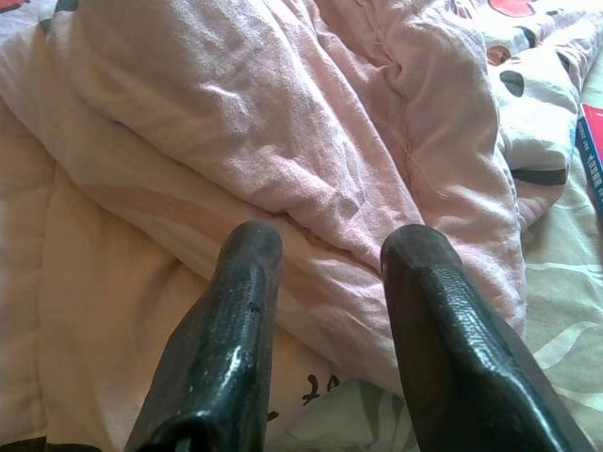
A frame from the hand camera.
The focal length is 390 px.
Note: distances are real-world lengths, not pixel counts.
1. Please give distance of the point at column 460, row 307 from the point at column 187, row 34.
4.3in.
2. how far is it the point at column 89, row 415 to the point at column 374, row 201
5.2in.
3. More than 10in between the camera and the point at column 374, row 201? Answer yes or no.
No.
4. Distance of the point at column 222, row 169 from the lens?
5.1in.
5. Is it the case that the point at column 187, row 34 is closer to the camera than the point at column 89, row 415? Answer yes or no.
Yes.
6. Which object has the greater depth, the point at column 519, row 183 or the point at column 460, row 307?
The point at column 519, row 183.
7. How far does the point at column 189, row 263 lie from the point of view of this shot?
5.7in.
